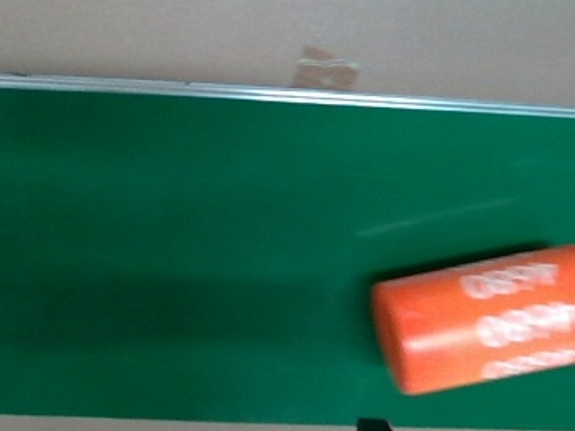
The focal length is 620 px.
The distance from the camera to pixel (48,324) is 255 mm.
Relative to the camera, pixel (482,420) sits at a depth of 298 mm.
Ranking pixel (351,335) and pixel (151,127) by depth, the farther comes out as pixel (351,335).
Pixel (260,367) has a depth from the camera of 275 mm.
